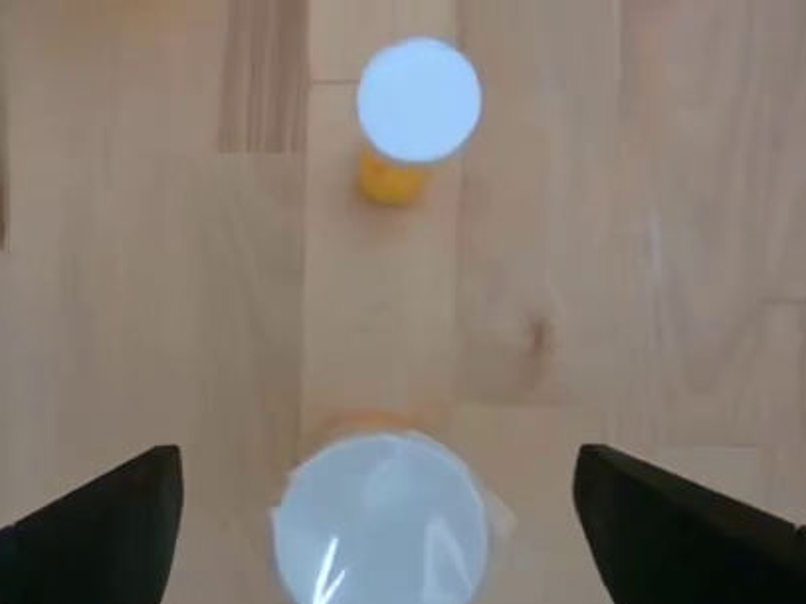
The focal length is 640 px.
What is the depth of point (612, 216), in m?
0.194
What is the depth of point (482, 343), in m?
0.197
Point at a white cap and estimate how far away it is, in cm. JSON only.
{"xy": [420, 82], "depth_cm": 13.5}
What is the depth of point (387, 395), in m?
0.199
